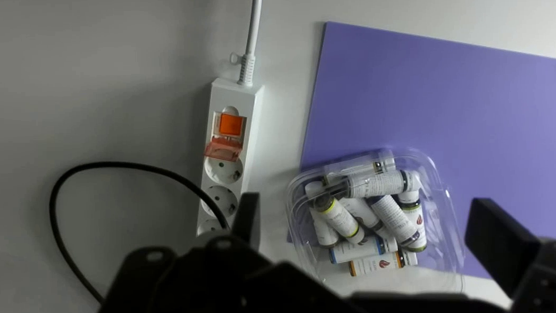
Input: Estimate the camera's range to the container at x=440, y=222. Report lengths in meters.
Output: 0.442 meters
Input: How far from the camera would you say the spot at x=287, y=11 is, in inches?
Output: 15.0 inches
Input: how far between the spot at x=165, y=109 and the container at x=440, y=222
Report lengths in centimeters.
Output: 33.9 centimeters
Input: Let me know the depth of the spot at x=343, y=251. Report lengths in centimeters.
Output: 44.1 centimeters
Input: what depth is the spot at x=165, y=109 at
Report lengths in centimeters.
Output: 43.4 centimeters
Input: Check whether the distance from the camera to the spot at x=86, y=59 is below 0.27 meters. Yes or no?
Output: No
